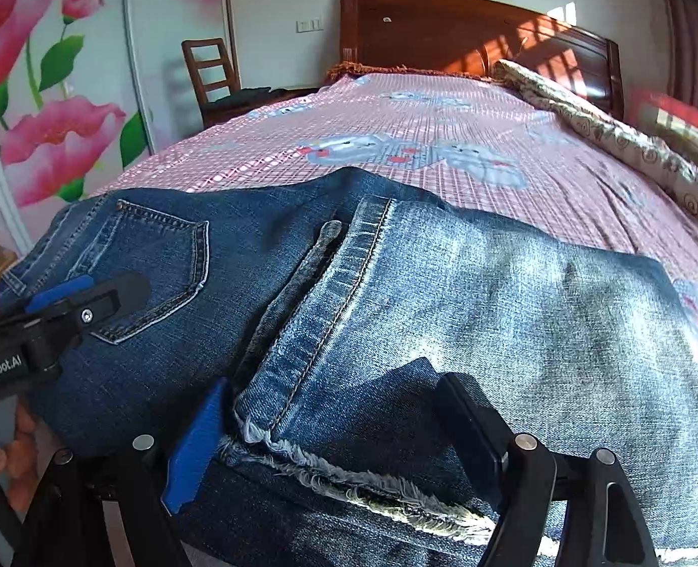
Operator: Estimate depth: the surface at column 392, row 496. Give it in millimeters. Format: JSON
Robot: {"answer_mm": 79}
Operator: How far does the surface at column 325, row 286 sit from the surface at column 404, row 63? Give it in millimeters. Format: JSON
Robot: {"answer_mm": 1764}
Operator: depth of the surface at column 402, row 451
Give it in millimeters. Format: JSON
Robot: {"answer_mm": 91}
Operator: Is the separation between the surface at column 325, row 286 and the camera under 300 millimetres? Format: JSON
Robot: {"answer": true}
